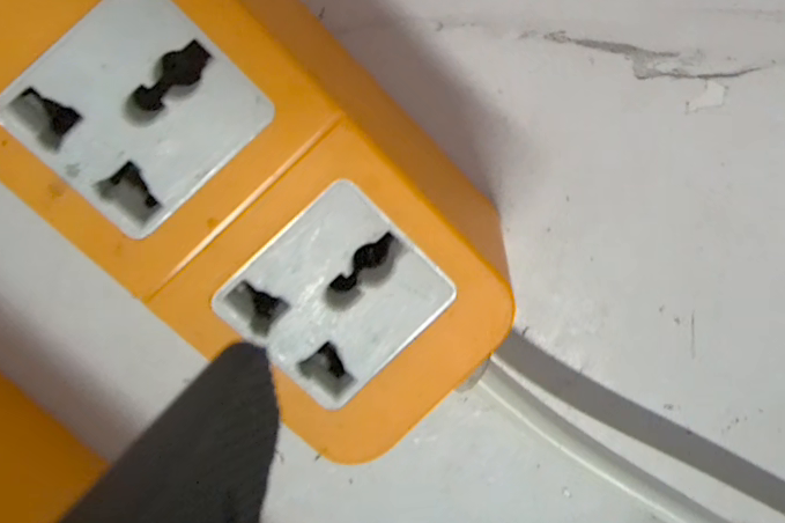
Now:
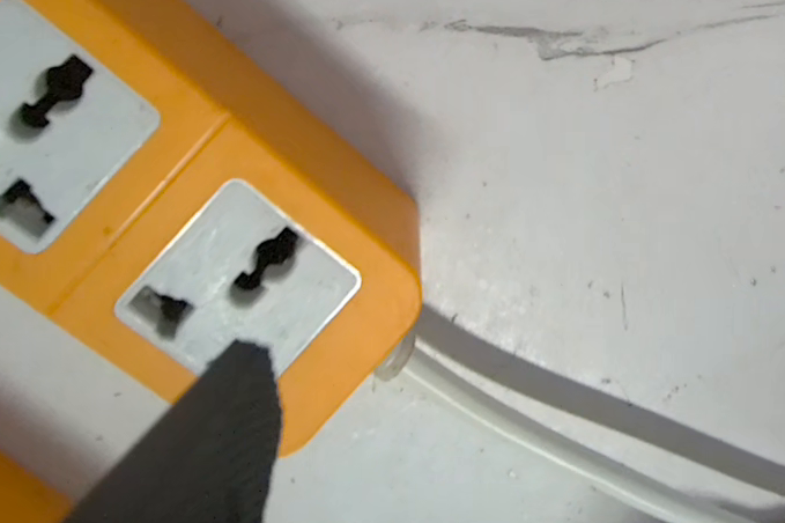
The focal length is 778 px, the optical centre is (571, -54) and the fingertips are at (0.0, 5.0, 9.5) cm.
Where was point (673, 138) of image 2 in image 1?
[758, 168]
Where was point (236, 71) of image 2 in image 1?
[341, 67]
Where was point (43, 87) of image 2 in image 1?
[161, 70]
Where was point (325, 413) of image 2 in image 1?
[409, 421]
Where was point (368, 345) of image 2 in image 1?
[458, 357]
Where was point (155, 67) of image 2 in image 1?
[275, 60]
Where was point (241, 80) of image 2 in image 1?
[347, 77]
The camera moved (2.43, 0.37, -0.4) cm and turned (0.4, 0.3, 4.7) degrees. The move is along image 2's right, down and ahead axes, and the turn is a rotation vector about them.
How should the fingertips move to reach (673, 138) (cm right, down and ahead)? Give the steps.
Match in image 1: (758, 168)
Lens distortion: small
With the camera's turn undone = (758, 168) rotated by (-0.4, -0.3, -4.7) degrees = (772, 158)
Parallax in x = 772 - 673 = 99 px
Pixels from centre = 772 - 571 = 201 px
Depth = (focal length × move right - pixels from centre × move ahead) / parallax = (778 × 2.43 - 201 × (-0.4)) / 99 = (1890.54 - (-80.4)) / 99 = 1970.94 / 99 = 19.9 cm
Right of the camera ≈ 2.6 cm
Down from the camera ≈ 4.6 cm
Offset = (right, down, depth) - fingertips = (2.6, 4.6, 19.9) - (0.0, 5.0, 9.5) = (2.6, -0.4, 10.4) cm
Would closing now pinch that exact spot? no
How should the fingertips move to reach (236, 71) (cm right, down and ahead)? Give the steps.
Match in image 1: (341, 67)
Lens distortion: small
With the camera's turn undone = (341, 67) rotated by (-0.4, -0.3, -4.7) degrees = (347, 91)
Parallax in x = 347 - 236 = 111 px
Pixels from centre = 347 - 571 = -224 px
Depth = (focal length × move right - pixels from centre × move ahead) / parallax = (778 × 2.43 - (-224) × (-0.4)) / 111 = (1890.54 - 89.6) / 111 = 1800.94 / 111 = 16.2 cm
Right of the camera ≈ -7.0 cm
Down from the camera ≈ 2.4 cm
Offset = (right, down, depth) - fingertips = (-7.0, 2.4, 16.2) - (0.0, 5.0, 9.5) = (-7.0, -2.6, 6.7) cm
Would closing now pinch that exact spot? no
